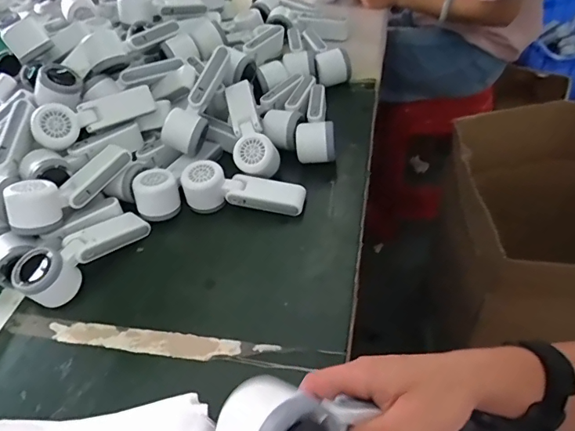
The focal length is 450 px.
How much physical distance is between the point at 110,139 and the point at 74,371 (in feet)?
1.048

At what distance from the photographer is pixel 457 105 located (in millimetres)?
1105

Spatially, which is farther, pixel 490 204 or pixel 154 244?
pixel 490 204

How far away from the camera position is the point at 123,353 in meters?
0.499

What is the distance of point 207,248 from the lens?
1.951ft

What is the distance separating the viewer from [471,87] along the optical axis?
3.505ft

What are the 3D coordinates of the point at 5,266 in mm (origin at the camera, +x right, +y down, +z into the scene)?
(-339, 62, 545)

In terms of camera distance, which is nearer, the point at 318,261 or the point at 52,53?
the point at 318,261

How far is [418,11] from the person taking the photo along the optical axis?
1.034 metres

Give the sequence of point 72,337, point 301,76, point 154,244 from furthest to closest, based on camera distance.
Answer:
1. point 301,76
2. point 154,244
3. point 72,337

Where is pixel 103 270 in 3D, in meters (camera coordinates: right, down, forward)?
(-0.235, 0.071, 0.579)

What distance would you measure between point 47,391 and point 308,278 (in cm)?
31.0

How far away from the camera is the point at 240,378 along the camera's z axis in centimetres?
46.5

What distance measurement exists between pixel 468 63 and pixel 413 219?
0.600 metres

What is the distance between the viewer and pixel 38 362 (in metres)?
0.503

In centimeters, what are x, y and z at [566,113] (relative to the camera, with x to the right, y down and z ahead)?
(56.6, -20.7, 91.6)

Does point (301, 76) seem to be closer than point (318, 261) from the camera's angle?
No

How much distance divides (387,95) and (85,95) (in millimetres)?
748

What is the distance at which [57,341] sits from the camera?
0.518 metres

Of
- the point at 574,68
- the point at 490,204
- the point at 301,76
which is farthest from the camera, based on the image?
the point at 574,68

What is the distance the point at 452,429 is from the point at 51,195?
19.60 inches

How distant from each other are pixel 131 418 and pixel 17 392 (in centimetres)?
16.2

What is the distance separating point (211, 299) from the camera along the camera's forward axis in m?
0.553
